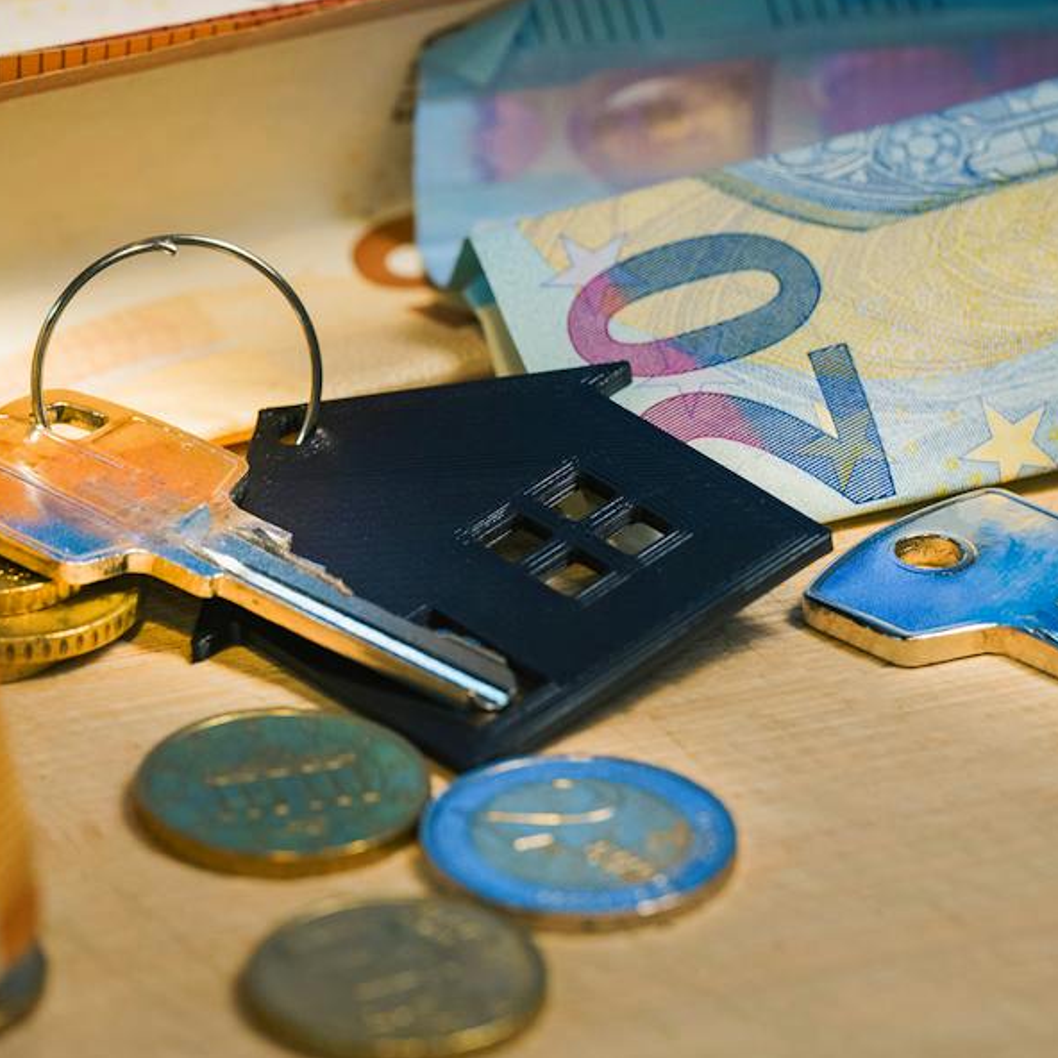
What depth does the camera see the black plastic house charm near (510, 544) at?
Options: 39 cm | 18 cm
39 cm
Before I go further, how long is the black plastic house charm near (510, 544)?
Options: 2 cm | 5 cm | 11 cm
5 cm
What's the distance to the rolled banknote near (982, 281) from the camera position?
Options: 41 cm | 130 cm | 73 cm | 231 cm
41 cm
